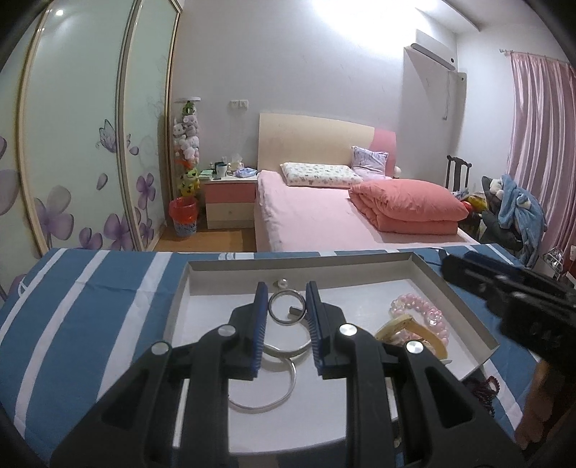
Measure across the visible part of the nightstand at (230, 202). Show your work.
Real span ≈ 45.7 cm
Opposite edges: (230, 175), (231, 228)
Span in the image = sqrt((231 - 230)^2 + (228 - 175)^2) = 53 px
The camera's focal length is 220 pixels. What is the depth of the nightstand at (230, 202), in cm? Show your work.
Distance = focal length * real span / span in the image = 220 * 45.7 / 53 = 189.7 cm
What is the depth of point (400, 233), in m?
1.13
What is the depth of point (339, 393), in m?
0.15
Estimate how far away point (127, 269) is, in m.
0.26
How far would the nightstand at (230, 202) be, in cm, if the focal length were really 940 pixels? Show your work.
Distance = focal length * real span / span in the image = 940 * 45.7 / 53 = 810.5 cm
